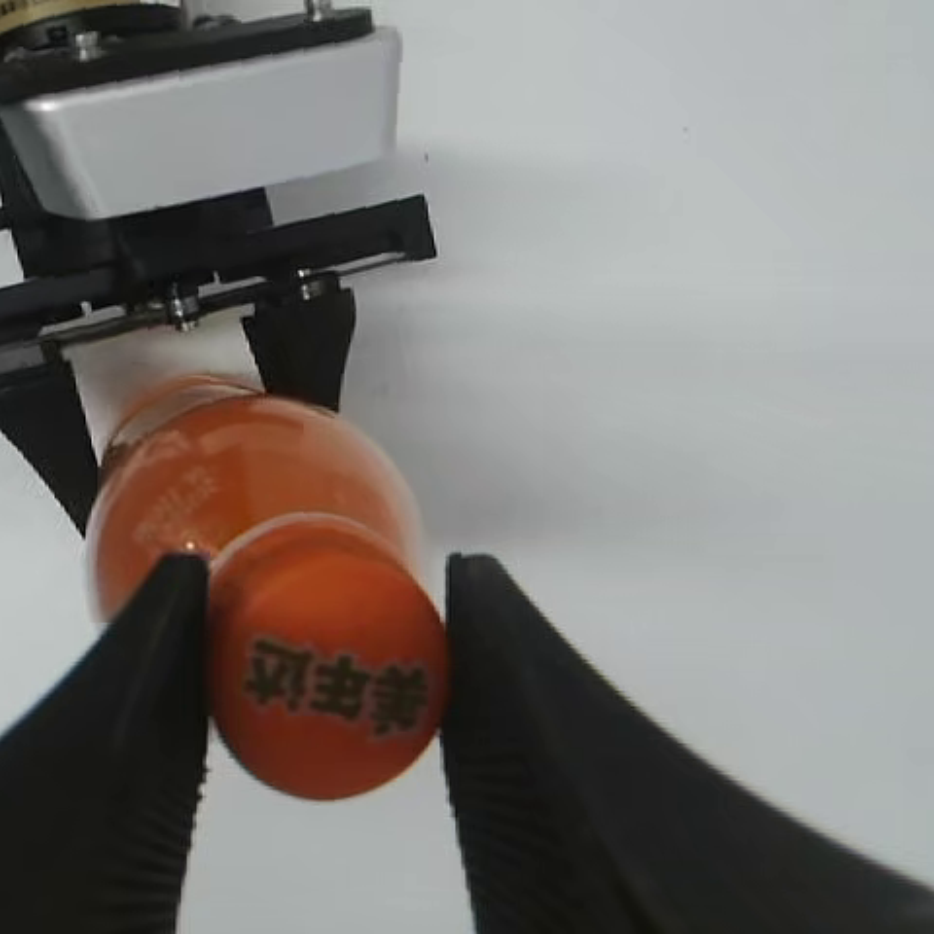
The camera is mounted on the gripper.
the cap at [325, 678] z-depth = 0.107 m
